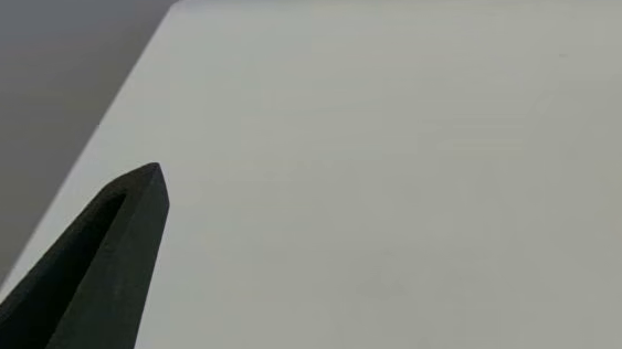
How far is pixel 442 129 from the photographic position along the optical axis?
1.675ft

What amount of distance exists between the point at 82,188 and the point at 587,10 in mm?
464

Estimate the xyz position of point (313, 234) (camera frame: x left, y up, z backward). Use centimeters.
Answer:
(-0.3, -3.7, -43.6)

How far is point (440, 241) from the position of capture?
0.420 meters

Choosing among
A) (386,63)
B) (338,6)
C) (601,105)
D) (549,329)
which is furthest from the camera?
(338,6)

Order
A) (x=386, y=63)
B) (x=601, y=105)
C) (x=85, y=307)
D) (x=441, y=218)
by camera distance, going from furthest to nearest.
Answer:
1. (x=386, y=63)
2. (x=601, y=105)
3. (x=441, y=218)
4. (x=85, y=307)

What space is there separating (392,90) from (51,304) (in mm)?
483

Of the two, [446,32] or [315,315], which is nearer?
[315,315]

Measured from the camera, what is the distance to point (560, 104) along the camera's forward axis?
52.5 cm

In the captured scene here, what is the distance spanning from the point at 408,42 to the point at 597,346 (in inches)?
13.53

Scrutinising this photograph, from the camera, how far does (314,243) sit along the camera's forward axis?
0.428 metres

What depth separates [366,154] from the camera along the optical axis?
0.496m

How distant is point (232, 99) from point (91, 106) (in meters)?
0.311

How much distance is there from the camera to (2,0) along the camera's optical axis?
0.748m

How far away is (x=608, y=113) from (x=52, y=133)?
1.996ft

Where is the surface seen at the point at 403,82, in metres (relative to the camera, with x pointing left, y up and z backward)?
(-0.075, 0.073, -0.568)

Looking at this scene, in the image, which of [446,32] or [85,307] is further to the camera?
[446,32]

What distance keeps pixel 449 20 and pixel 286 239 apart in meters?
0.313

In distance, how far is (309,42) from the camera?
0.631m

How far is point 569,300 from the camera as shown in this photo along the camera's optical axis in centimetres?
37.4

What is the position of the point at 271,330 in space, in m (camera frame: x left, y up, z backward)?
(0.020, -0.083, -0.378)

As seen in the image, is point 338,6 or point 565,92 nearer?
point 565,92

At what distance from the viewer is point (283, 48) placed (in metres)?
0.627
